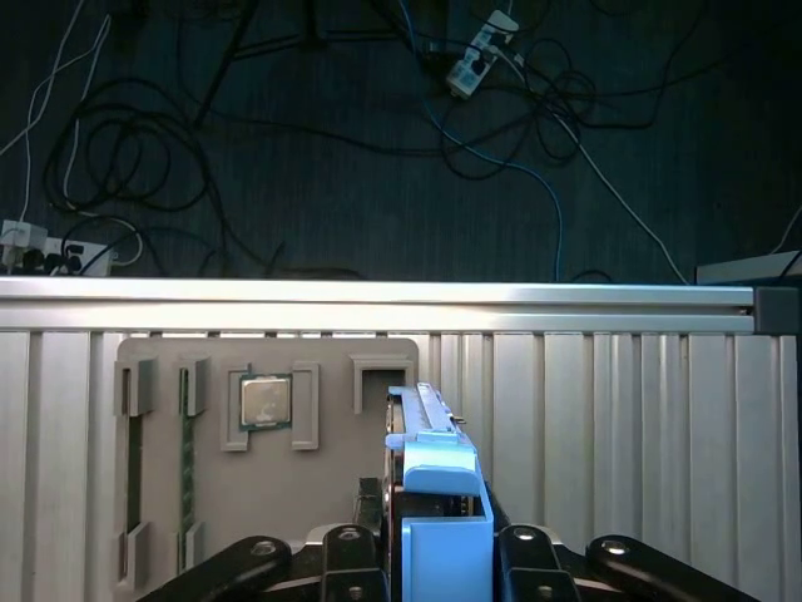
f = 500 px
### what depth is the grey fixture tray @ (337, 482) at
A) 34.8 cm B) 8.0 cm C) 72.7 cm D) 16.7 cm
A

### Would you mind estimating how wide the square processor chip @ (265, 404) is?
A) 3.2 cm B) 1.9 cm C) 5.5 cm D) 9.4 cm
A

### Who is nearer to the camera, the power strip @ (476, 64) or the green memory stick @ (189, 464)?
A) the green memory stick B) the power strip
A

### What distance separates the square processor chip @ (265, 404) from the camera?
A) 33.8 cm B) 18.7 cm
A

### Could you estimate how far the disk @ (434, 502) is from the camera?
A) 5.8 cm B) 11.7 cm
B

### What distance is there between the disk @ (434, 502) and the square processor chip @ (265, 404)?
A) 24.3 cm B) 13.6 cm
A

